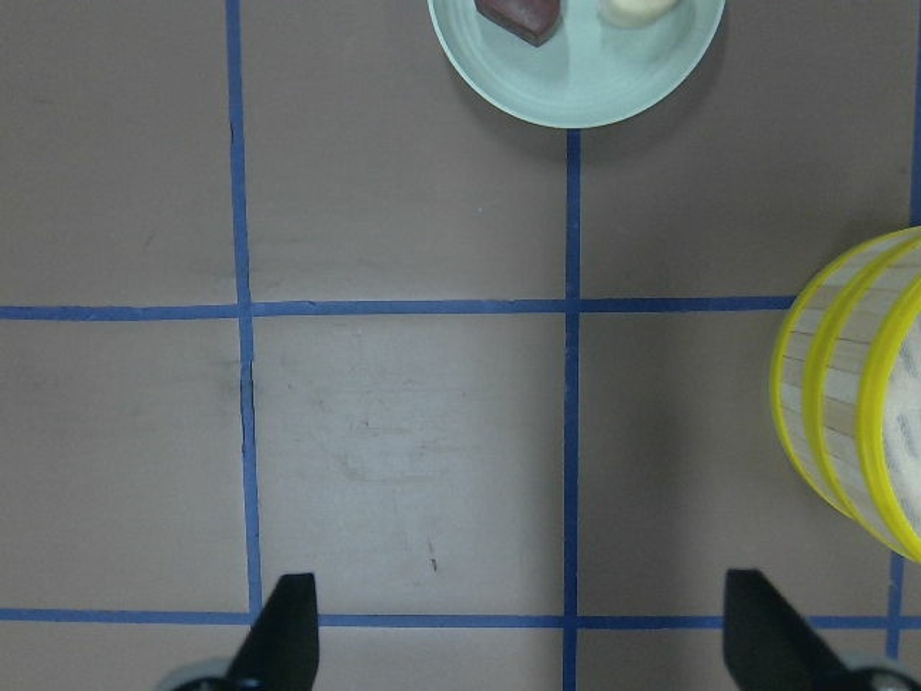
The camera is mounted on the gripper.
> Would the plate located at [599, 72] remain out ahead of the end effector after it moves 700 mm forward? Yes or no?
No.
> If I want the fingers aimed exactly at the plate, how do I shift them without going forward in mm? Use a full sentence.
In the wrist camera view, aligning the jaws with the plate takes a move of 81 mm to the right and 216 mm up.
